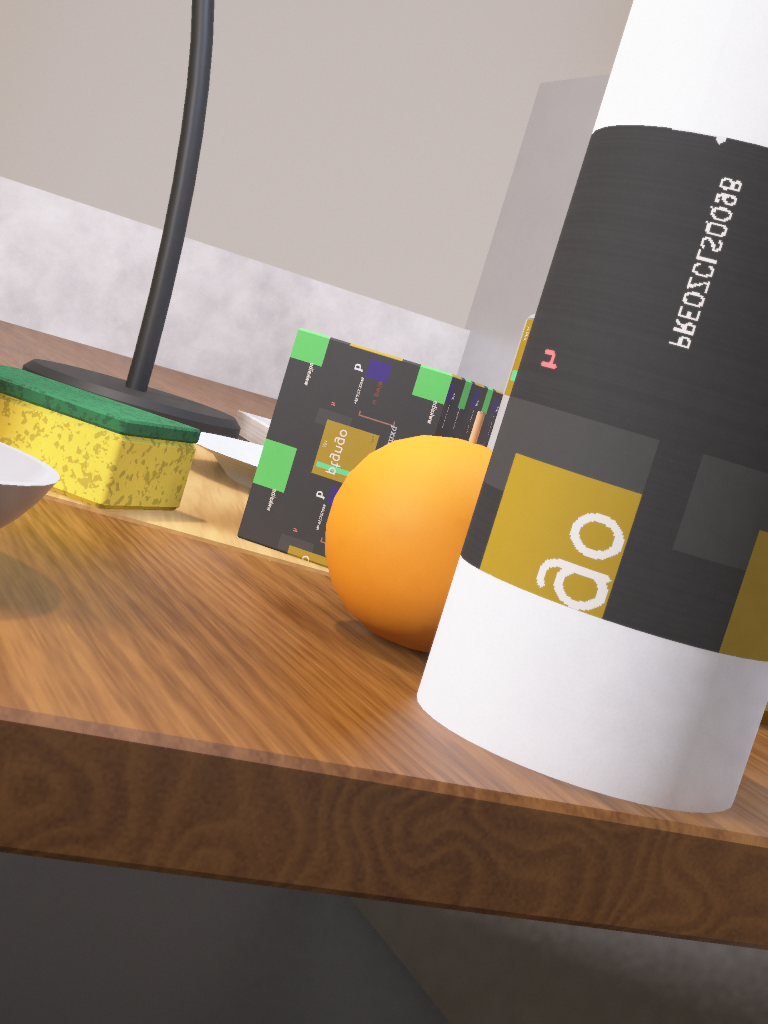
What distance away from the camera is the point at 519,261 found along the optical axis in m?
1.962

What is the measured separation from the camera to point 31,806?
0.897 feet

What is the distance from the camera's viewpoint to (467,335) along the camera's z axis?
2046mm

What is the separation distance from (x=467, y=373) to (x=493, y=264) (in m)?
0.159

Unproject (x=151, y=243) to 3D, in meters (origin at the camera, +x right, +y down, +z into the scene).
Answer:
(-0.300, -0.346, 1.847)

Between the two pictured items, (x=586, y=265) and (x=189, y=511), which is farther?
(x=189, y=511)

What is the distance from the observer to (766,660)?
35.4 cm

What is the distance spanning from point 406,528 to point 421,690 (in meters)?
0.058

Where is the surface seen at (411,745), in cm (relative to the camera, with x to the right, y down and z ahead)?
(0.6, 5.4, 33.2)

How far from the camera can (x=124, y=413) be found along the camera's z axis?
0.548 m

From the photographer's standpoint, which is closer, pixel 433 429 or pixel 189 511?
pixel 433 429

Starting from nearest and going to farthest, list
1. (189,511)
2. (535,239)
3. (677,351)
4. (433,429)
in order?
(677,351) < (433,429) < (189,511) < (535,239)

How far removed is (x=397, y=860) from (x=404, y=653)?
0.136m

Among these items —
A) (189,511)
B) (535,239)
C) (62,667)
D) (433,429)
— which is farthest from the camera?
(535,239)

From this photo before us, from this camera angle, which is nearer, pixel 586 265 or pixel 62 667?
pixel 62 667

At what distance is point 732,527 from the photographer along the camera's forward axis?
1.104 feet

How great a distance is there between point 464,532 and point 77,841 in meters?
0.172

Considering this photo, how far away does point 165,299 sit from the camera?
959 mm

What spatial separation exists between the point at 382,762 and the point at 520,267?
1700 mm

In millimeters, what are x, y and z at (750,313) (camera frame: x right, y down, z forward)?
(84, -46, 330)

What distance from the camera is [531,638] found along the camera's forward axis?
0.346m

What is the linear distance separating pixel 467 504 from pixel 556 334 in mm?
79

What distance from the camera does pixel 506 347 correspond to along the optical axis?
1938mm
